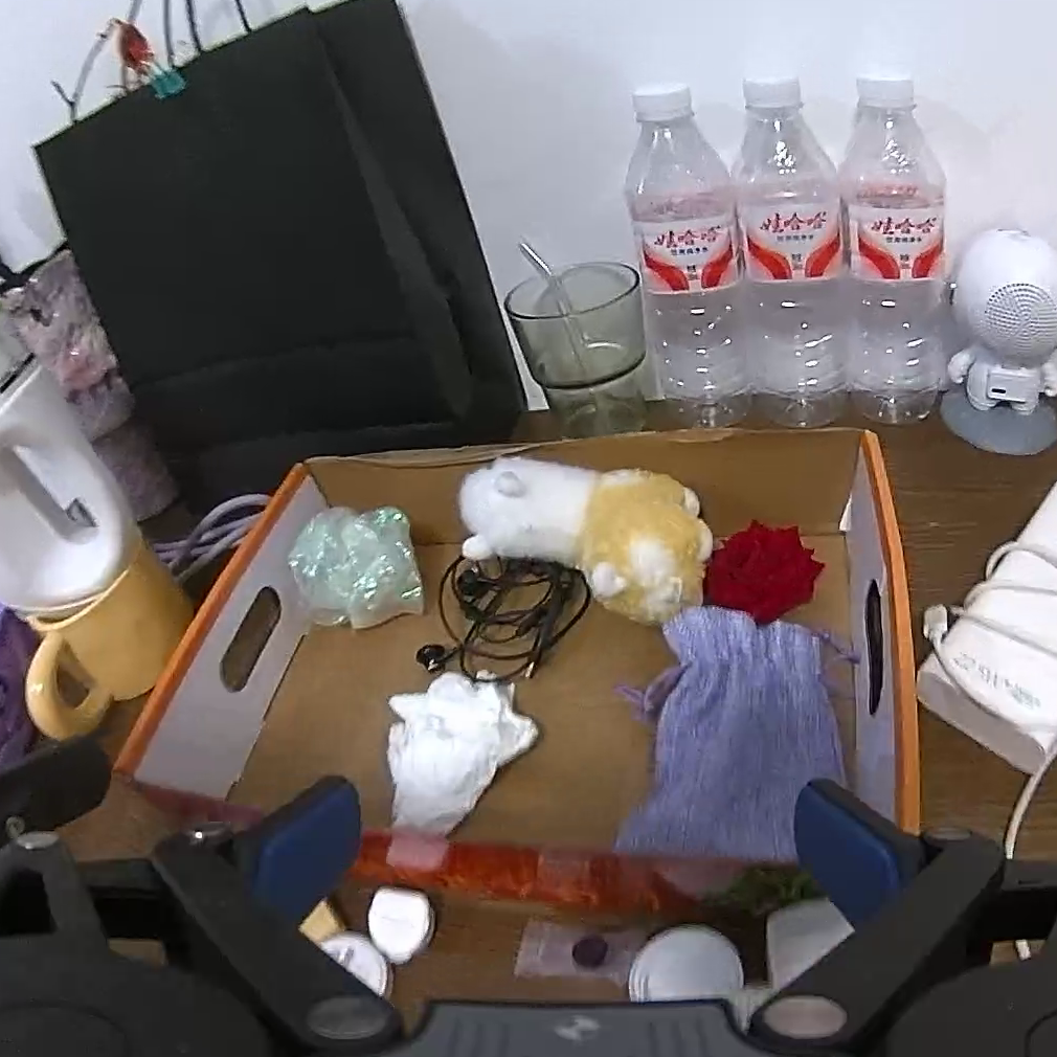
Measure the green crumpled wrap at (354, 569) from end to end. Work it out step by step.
Physical size: about 6.8 cm
Endpoints: (341, 507), (367, 628)
Size in the image = sqrt((367 - 341)^2 + (628 - 507)^2) = 124 px
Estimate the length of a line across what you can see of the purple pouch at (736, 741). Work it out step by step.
Physical size: about 8.2 cm
Endpoints: (654, 727), (843, 761)
Size in the image = sqrt((843 - 654)^2 + (761 - 727)^2) = 192 px
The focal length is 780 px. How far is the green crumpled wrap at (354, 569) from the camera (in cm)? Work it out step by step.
Depth = focal length * physical size / size in the image = 780 * 6.8 / 124 = 42.8 cm
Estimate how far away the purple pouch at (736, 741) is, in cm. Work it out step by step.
Depth = focal length * physical size / size in the image = 780 * 8.2 / 192 = 33.3 cm
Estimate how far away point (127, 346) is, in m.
0.456
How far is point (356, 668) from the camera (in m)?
0.415
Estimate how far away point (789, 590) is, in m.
0.360
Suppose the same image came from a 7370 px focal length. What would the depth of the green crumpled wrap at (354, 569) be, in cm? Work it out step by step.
Depth = focal length * physical size / size in the image = 7370 * 6.8 / 124 = 404.2 cm
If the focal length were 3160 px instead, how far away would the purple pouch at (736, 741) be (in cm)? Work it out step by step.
Depth = focal length * physical size / size in the image = 3160 * 8.2 / 192 = 135.0 cm
